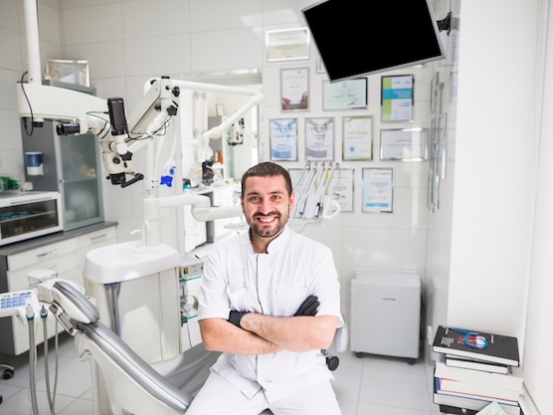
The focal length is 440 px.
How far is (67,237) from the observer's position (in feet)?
11.0

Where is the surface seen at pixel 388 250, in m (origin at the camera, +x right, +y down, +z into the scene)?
(0.87, 0.33, 3.42)

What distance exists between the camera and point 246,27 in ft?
11.5

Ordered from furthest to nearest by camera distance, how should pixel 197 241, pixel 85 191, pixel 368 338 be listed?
pixel 197 241
pixel 85 191
pixel 368 338

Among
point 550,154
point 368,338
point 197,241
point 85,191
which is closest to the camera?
point 550,154

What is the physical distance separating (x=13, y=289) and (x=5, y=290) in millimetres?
50

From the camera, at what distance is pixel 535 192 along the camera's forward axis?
179 cm

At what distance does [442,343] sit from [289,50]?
2.49m

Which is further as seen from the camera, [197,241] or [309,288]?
[197,241]

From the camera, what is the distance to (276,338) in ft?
5.15

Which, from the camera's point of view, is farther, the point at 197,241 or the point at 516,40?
the point at 197,241

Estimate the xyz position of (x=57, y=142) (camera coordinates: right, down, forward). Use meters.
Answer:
(-1.75, -0.51, 3.46)

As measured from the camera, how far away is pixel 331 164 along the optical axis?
136 inches

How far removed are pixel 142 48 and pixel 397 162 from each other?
2.36 m

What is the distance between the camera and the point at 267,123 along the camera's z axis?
3571 millimetres

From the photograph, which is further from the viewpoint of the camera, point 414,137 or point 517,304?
point 414,137

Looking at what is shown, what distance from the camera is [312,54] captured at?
3394 mm

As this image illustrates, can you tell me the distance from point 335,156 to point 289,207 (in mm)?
1744

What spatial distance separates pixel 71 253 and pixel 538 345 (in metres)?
3.15

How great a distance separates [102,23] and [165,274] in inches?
104

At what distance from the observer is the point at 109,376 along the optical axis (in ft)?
5.70

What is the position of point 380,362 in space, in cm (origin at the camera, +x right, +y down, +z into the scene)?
(75, 112, 319)

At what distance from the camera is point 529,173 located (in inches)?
70.8
